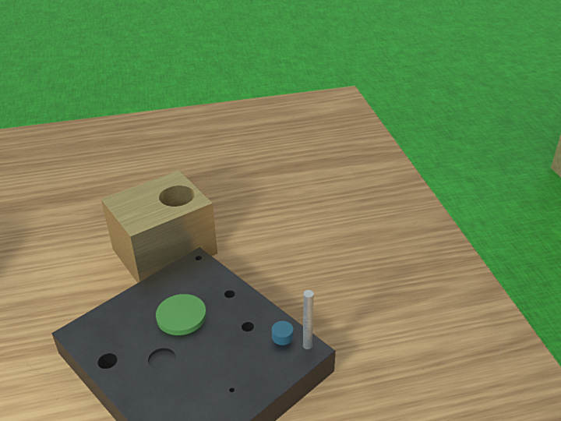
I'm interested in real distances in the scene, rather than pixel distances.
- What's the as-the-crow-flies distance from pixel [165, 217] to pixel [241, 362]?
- 179 millimetres.
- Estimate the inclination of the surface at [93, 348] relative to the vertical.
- 90 deg.
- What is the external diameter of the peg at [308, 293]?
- 8 millimetres.
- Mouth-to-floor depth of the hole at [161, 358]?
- 4 millimetres.
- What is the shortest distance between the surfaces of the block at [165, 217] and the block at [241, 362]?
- 9 millimetres.
